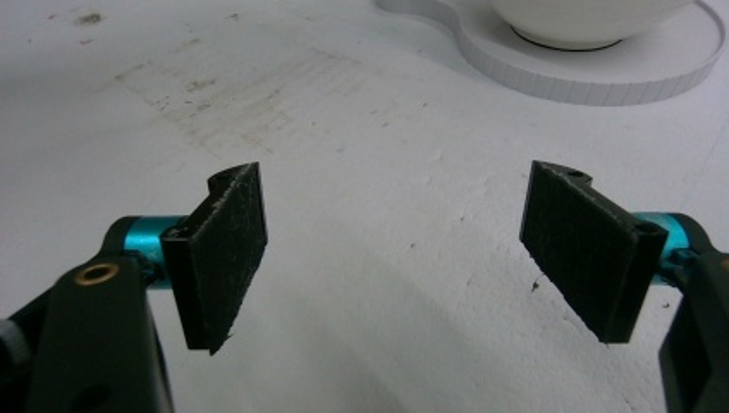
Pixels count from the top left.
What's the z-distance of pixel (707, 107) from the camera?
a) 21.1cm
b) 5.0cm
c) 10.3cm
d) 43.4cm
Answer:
a
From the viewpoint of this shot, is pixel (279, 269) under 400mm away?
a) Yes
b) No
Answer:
a
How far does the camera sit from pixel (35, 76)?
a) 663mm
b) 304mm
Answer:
b
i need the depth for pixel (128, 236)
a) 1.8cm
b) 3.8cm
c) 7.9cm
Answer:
c
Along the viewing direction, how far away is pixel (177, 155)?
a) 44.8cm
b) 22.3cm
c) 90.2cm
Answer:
b
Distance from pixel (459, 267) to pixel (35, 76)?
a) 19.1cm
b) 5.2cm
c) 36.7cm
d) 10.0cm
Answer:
c
